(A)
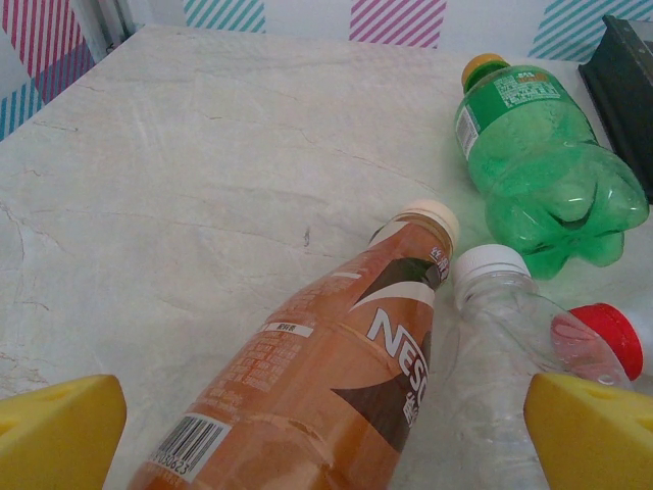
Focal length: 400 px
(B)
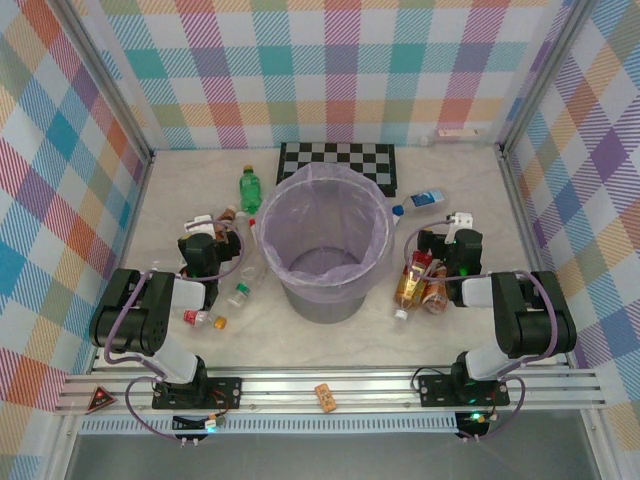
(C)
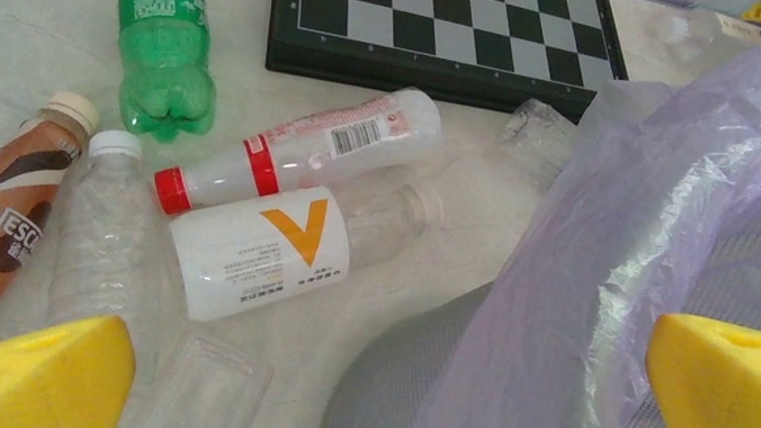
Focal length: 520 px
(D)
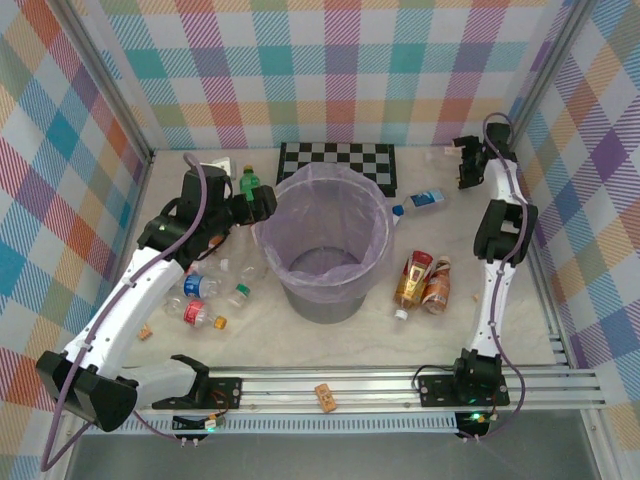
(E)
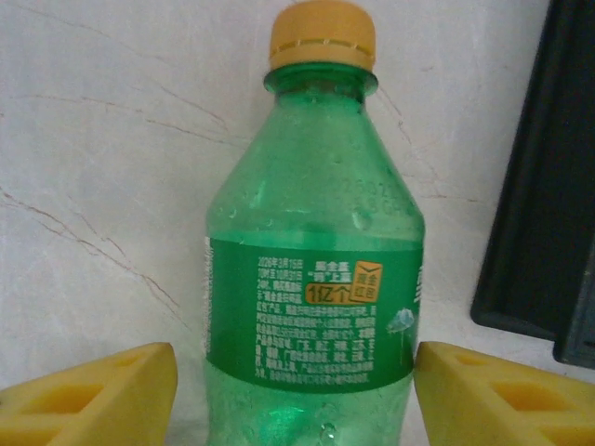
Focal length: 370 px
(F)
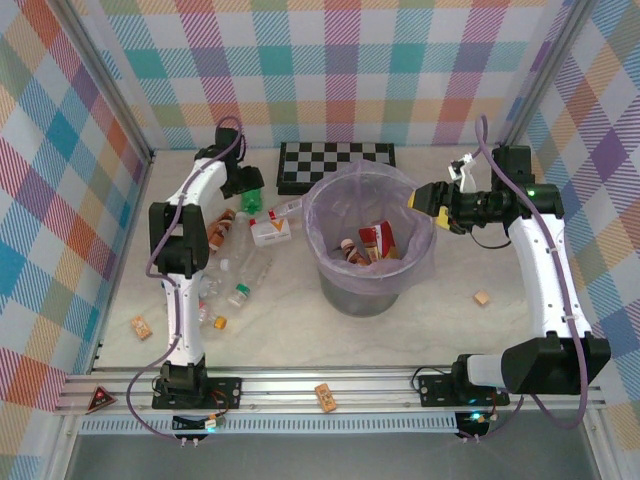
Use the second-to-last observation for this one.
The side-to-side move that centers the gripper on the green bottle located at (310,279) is 3 millimetres to the right.
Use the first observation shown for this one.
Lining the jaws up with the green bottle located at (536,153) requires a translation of 97 millimetres to the right and 31 millimetres up.
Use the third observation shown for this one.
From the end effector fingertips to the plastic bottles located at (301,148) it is 266 millimetres.
